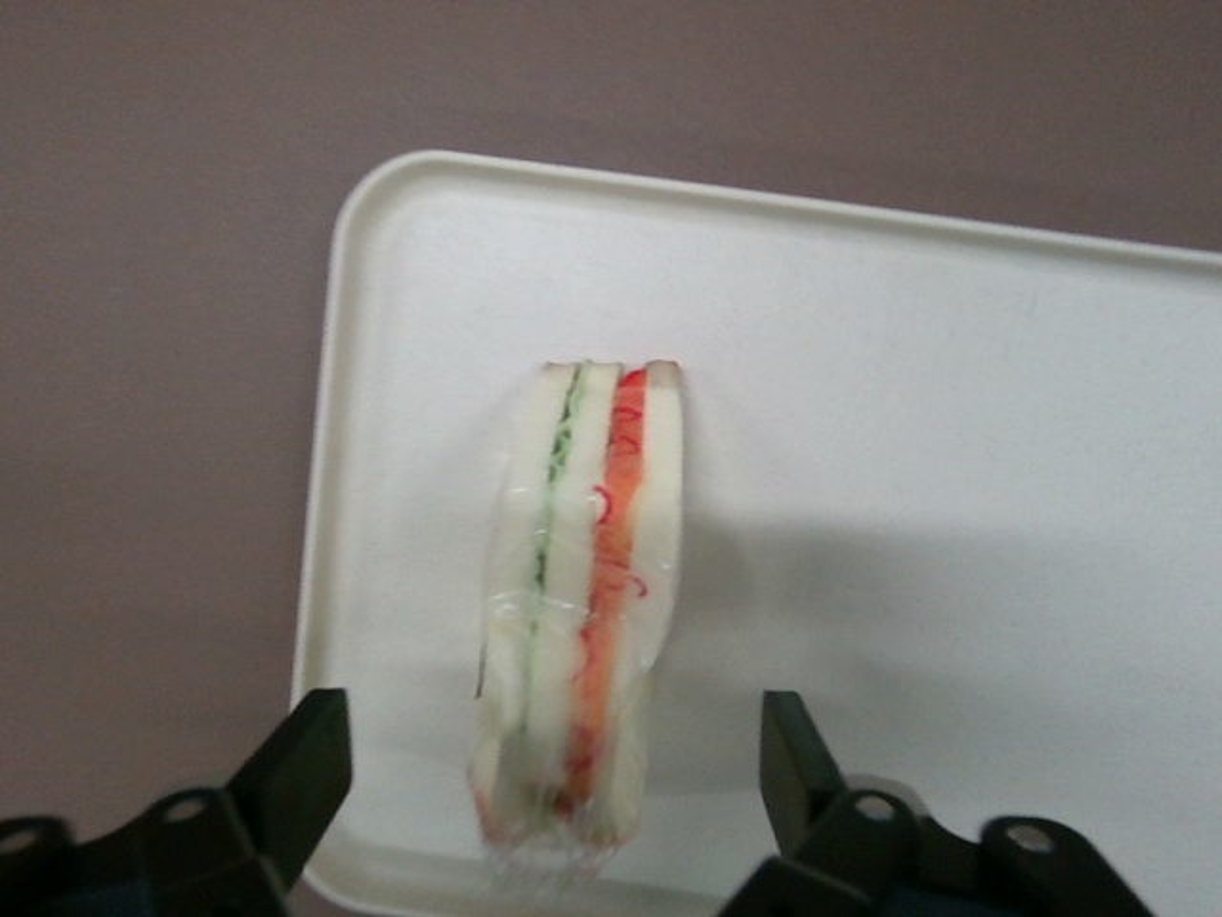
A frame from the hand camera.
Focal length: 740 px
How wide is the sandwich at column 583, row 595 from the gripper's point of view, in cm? 4.8 cm
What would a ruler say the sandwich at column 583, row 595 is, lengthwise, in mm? 141 mm
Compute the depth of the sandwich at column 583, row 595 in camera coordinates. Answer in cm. 18.9 cm
